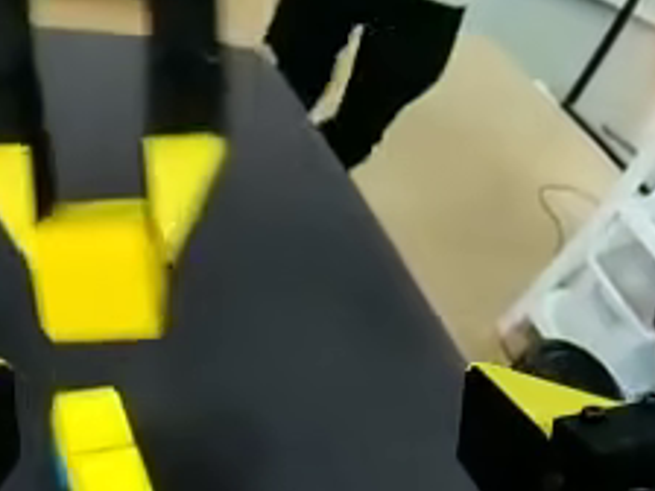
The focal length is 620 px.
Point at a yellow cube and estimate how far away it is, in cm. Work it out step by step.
Location: (97, 261)
Edge pixels: (33, 270), (165, 270)
Size in pixels = 165 - 33 = 132 px
True size ~ 3.5 cm
Depth = focal length * true size / size in pixels = 620 * 3.5 / 132 = 16.4 cm
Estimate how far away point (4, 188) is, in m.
0.152
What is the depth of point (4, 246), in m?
0.433
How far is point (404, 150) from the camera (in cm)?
226.3
